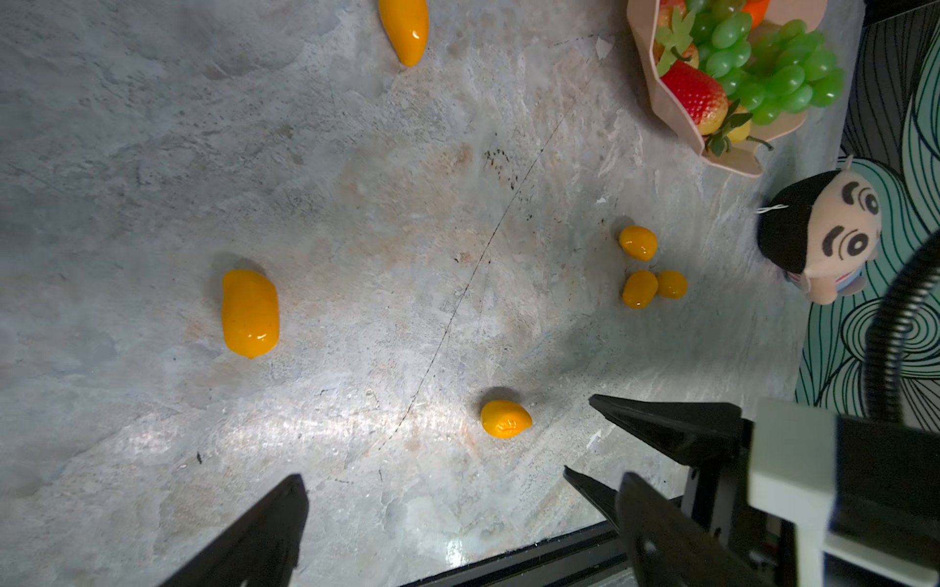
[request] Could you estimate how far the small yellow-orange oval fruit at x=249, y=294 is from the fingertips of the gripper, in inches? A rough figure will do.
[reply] 5
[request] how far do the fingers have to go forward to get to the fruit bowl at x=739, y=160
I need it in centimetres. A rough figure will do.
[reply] 23
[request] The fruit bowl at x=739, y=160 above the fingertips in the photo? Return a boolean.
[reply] true
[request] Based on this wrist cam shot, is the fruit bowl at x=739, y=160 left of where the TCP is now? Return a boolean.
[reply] false
